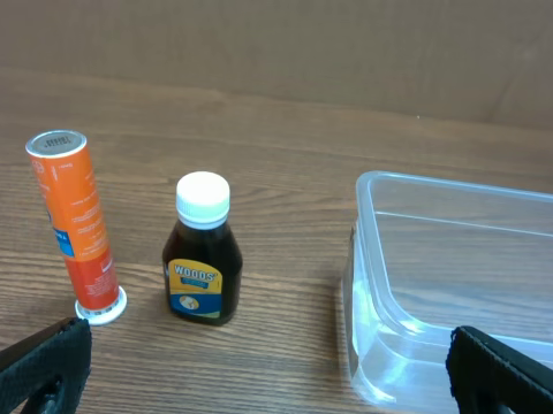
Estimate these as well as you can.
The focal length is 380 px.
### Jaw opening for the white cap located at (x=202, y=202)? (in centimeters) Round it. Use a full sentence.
For the white cap located at (x=202, y=202), the width is 3 cm.

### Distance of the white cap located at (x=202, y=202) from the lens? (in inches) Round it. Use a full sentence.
Relative to the camera, the white cap located at (x=202, y=202) sits at a depth of 8 in.

